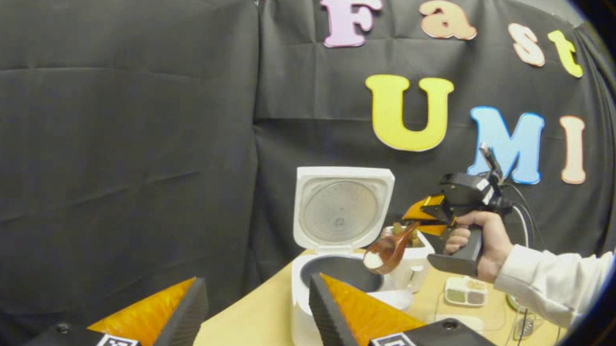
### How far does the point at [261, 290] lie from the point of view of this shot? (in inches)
Maybe 27.3 in.

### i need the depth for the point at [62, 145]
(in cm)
About 42.1 cm.

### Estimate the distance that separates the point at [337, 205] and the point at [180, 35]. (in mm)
It's about 871 mm.

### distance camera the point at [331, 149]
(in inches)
I'd estimate 42.9 in.

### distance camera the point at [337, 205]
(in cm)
64.6 cm, roughly.

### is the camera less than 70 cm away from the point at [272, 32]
no

